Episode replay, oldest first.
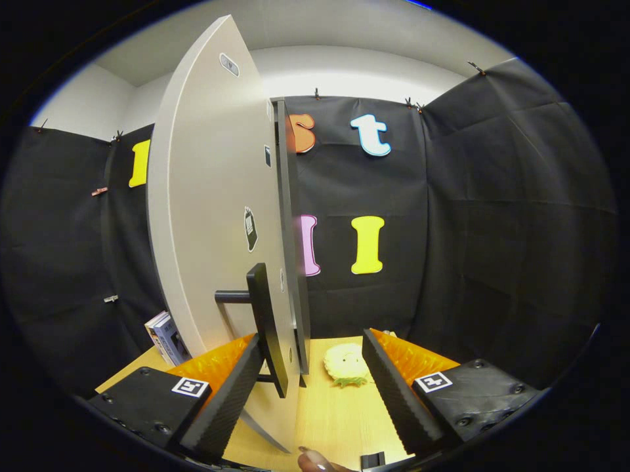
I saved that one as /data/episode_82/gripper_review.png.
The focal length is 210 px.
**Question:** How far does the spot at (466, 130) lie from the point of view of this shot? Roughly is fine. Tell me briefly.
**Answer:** Its depth is about 24 inches.

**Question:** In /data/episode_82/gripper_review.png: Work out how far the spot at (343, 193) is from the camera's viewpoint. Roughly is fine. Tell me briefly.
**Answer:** Roughly 36 inches.

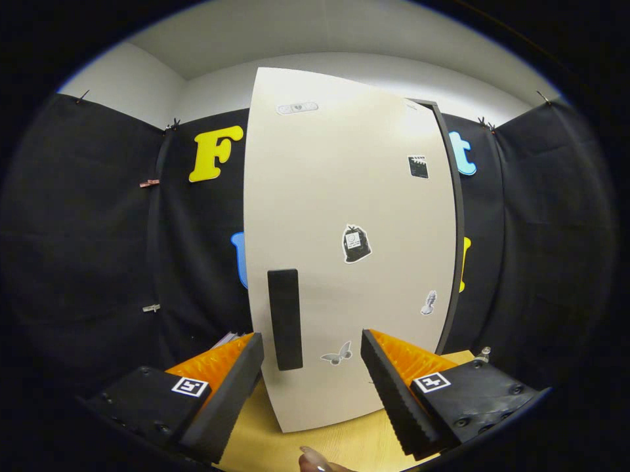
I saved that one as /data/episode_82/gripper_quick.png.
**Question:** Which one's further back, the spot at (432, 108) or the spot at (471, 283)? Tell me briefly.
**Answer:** My answer is the spot at (471, 283).

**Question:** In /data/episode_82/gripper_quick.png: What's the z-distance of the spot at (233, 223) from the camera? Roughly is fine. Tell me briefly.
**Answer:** Somewhere near 32 inches.

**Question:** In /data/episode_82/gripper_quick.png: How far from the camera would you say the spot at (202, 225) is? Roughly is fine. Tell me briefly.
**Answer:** It's about 32 inches away.

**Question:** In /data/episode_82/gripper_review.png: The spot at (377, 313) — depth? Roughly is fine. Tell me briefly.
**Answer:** It's about 40 inches away.

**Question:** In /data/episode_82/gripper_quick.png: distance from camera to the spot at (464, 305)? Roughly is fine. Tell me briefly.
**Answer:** It's 31 inches away.

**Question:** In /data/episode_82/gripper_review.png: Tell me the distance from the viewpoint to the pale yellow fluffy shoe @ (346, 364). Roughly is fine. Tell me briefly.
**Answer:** It's about 21 inches away.

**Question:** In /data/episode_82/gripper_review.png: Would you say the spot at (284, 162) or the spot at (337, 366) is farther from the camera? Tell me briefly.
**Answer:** The spot at (337, 366) is the more distant one.

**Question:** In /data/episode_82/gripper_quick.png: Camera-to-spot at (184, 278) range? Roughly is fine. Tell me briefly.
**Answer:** It's about 32 inches away.

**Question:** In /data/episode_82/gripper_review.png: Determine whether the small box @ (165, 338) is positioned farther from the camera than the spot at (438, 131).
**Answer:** no

